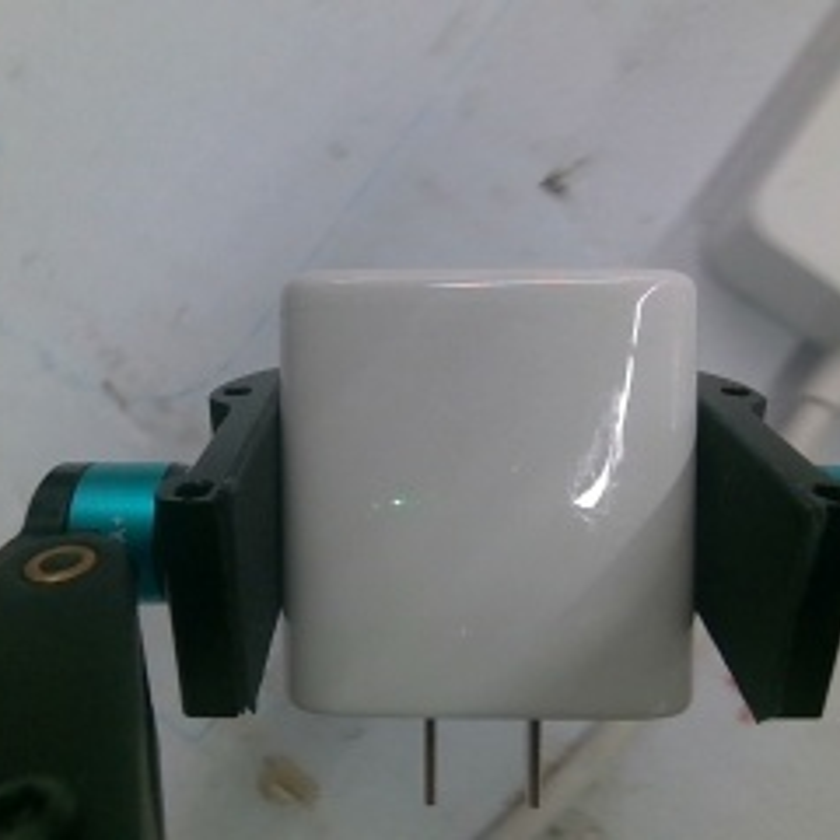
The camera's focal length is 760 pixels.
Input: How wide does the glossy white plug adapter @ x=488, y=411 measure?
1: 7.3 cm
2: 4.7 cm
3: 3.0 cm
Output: 2
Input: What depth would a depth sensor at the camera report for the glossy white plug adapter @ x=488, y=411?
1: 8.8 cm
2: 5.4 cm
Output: 1
